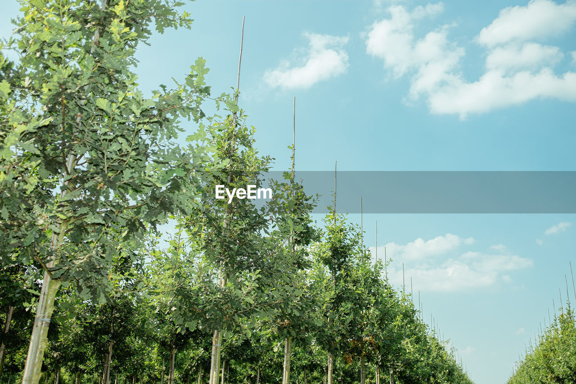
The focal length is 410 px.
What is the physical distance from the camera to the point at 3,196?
16.4 ft

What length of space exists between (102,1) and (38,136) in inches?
119

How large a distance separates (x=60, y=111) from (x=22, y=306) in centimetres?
1050

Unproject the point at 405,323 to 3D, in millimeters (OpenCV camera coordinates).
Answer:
(8826, 9860, 30844)

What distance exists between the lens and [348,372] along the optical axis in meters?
37.8

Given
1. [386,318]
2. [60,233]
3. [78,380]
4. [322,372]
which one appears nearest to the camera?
[60,233]

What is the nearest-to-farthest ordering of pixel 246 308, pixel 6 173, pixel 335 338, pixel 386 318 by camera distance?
pixel 6 173, pixel 246 308, pixel 335 338, pixel 386 318

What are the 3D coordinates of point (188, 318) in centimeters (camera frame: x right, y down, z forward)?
(-243, 308, 1002)

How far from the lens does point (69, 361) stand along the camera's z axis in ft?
75.8

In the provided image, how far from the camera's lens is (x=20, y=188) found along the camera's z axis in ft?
17.2

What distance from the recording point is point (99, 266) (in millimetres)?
5820

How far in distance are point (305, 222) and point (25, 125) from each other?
11900 millimetres

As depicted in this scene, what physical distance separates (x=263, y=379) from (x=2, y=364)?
24464 mm

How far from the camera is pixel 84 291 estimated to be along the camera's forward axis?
230 inches

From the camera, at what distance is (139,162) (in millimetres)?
5938

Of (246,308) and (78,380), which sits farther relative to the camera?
(78,380)

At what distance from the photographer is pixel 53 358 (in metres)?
21.3

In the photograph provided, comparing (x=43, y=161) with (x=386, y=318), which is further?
(x=386, y=318)

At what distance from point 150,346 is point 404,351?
1680 cm

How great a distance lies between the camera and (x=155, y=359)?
25.1 meters

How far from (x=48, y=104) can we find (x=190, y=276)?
19.8 feet

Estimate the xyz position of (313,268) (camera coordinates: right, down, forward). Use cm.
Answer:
(114, 334, 1798)

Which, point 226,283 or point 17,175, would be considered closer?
point 17,175
